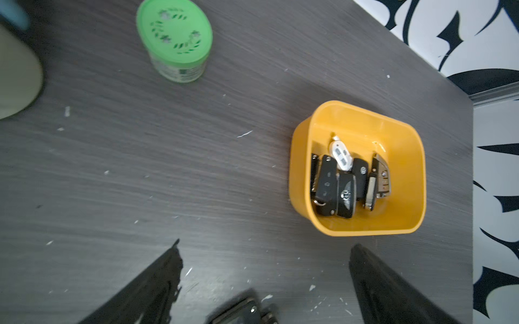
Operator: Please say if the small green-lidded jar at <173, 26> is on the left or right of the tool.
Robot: left
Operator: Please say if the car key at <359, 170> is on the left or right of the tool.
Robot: right
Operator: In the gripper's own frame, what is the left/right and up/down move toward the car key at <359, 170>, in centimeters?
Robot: right by 16.4 cm and down by 7.1 cm
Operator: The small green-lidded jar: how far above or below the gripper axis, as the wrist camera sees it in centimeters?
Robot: up by 11.6 cm
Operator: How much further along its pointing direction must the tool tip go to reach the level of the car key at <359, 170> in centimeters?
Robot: 20.4 cm
